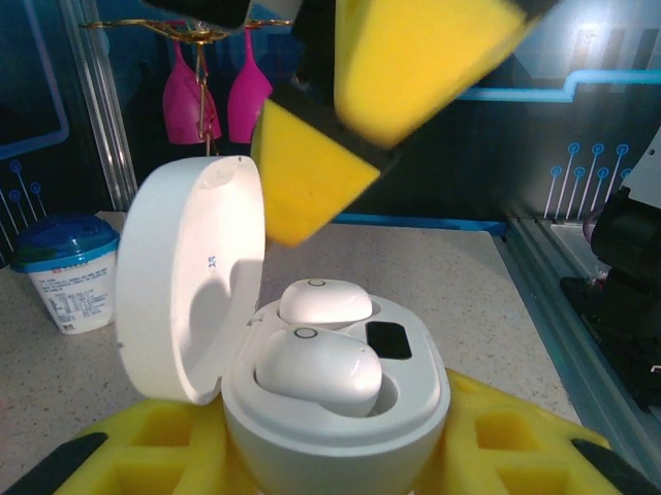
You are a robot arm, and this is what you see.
Input: Suppose a light puff of air blows the lid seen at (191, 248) slightly toward the camera's right. Do the lid and the earbud seen at (322, 366) end up closer together or further apart? Return JSON.
Output: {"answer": "closer together"}
Input: After a pan to centre the lid that stops halfway, on which side of centre does the lid remain, right or left? Return JSON.
Output: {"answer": "left"}
